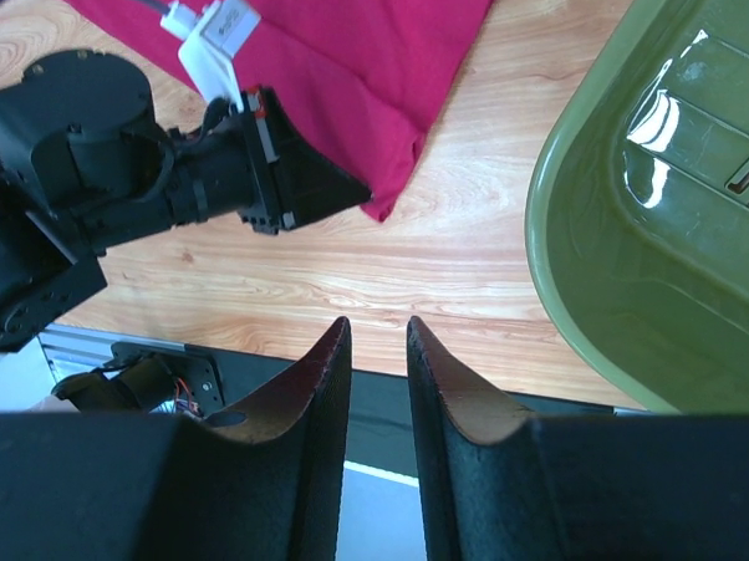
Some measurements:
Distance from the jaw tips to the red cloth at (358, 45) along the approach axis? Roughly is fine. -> 11 in
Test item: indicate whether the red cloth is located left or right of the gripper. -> left
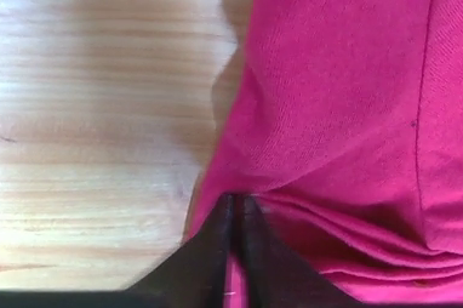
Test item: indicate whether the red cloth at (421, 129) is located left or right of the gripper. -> right
